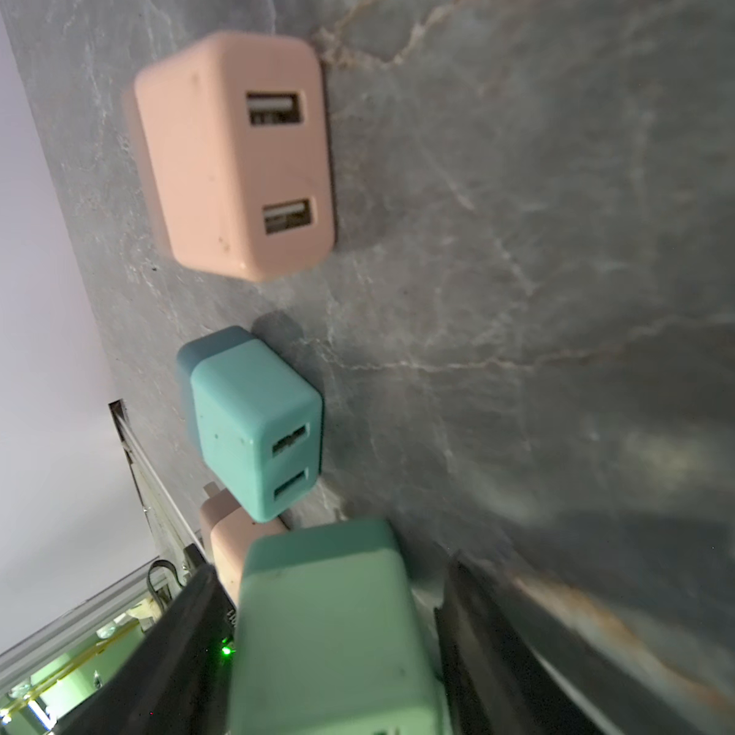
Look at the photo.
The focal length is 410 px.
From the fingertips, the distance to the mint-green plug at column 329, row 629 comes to 0.9 cm.
